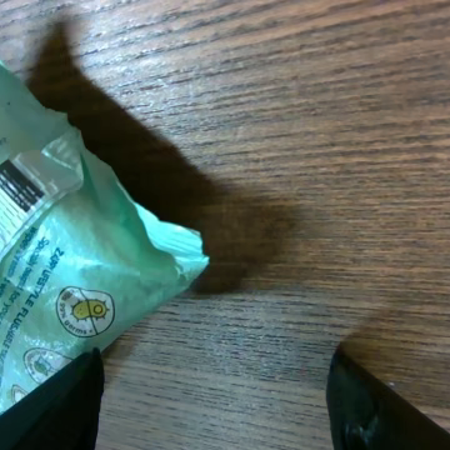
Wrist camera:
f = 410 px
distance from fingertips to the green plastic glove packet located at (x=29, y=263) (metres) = 0.048
